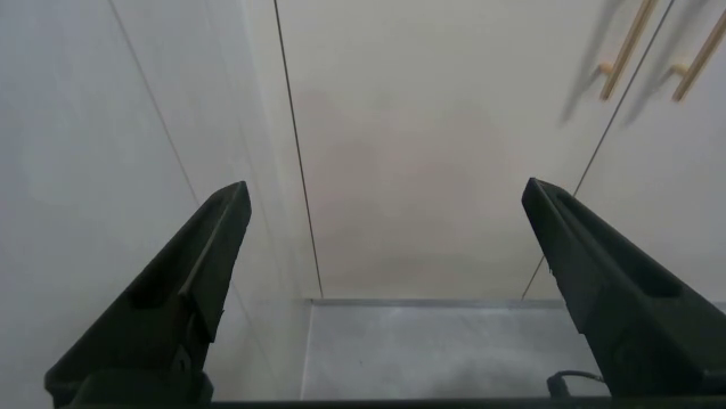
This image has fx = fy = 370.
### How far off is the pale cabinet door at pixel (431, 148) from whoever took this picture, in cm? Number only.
48.0

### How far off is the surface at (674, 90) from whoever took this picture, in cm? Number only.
40.7

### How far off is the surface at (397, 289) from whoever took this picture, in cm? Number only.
71.8

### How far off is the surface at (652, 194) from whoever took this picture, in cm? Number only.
51.4

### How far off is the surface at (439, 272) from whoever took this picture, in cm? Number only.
67.2

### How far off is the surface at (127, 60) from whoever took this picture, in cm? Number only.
19.5

